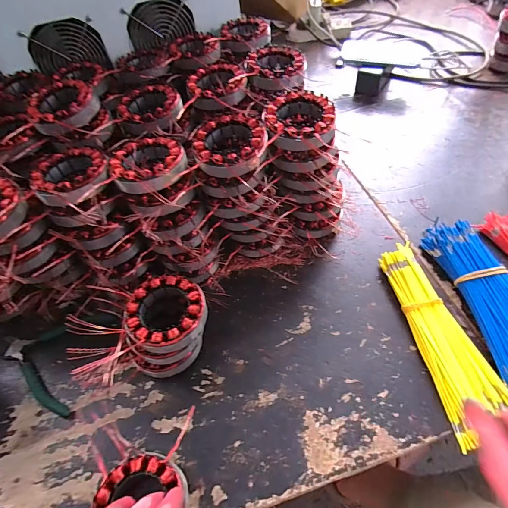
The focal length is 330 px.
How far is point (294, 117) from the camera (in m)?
0.39
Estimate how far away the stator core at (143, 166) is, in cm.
38.6
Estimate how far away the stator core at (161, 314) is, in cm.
37.2
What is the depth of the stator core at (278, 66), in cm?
48.8
